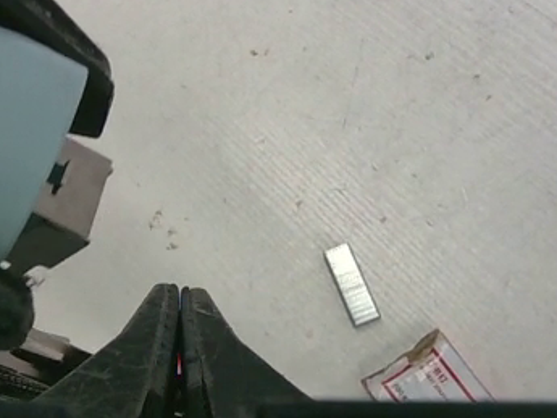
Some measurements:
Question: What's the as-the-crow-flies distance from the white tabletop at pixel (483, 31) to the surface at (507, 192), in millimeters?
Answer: approx 79 mm

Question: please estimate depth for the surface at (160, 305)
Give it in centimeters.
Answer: About 12.7 cm.

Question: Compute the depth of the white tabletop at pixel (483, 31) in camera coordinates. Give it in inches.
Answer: I'd estimate 12.4 in.

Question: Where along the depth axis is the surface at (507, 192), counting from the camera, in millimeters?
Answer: Roughly 296 mm from the viewpoint.

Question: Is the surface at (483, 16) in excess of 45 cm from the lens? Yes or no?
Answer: no

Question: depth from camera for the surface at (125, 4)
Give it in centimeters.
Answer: Around 34.9 cm.

